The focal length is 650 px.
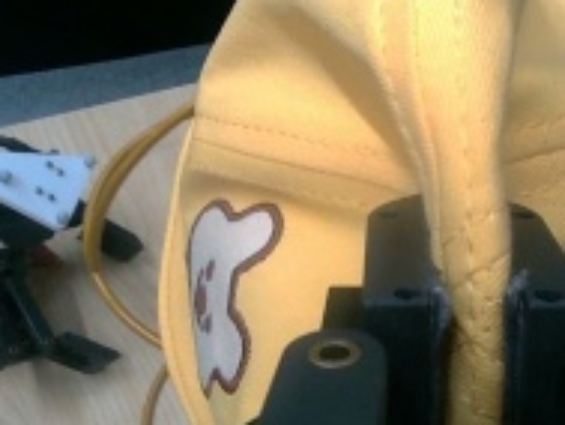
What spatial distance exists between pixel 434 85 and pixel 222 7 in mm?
1580

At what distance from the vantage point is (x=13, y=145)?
0.398 meters

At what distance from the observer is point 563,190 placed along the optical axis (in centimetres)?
12.2

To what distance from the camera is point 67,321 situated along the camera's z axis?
1.545ft

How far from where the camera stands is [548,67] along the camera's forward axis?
116mm

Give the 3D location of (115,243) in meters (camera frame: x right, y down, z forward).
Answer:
(-0.118, 0.023, 0.493)

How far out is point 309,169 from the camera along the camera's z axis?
5.11 inches

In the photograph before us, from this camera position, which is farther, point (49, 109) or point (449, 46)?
point (49, 109)

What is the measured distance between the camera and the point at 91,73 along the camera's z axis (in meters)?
1.601

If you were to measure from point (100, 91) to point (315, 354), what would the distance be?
156.4cm

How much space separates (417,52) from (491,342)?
40 mm

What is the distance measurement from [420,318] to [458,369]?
1.2 cm

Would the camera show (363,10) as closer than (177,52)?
Yes

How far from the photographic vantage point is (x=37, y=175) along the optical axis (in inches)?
15.03

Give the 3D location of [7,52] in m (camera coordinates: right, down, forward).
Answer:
(-0.579, -0.343, 1.504)

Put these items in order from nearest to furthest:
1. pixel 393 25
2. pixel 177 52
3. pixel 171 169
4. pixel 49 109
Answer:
pixel 393 25, pixel 171 169, pixel 49 109, pixel 177 52

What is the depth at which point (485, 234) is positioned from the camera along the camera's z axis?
0.083 metres

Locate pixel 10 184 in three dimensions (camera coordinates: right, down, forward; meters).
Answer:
(-0.140, -0.015, 0.366)

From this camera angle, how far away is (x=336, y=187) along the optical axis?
0.129m

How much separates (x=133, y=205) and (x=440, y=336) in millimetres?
490

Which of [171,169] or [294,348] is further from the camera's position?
[171,169]

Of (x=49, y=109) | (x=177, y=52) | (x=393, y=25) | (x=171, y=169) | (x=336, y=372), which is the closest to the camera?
(x=336, y=372)
